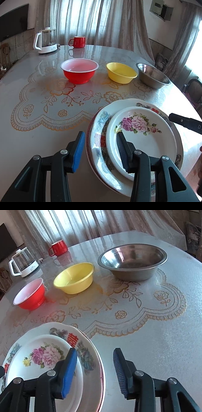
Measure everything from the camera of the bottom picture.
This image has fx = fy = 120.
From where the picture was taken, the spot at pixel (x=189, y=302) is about 18.7 centimetres away.
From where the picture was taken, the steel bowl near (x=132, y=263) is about 30.1 centimetres away.
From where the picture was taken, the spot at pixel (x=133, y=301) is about 22.7 centimetres away.
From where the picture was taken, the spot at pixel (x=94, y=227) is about 142.3 centimetres away.
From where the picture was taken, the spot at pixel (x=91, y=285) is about 30.1 centimetres away.
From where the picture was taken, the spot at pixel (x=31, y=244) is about 140.1 centimetres away.
